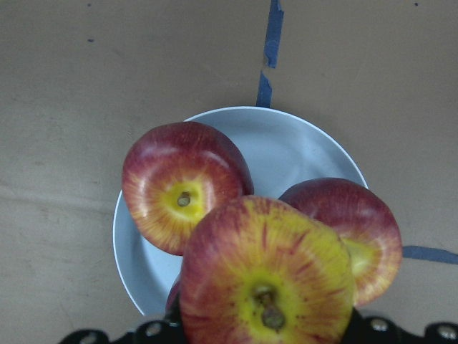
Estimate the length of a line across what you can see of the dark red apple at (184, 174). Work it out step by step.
True span: about 7.0 cm
Edges: (133, 219), (228, 137)
Span in the image = sqrt((228 - 133)^2 + (219 - 137)^2) = 125 px
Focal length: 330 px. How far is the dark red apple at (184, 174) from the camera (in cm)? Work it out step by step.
Depth = focal length * true span / span in the image = 330 * 7.0 / 125 = 18.5 cm
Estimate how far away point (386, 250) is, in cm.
17.4
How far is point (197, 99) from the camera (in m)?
0.24
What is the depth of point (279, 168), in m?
0.24
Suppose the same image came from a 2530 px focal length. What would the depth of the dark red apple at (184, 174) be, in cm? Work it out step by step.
Depth = focal length * true span / span in the image = 2530 * 7.0 / 125 = 141.7 cm
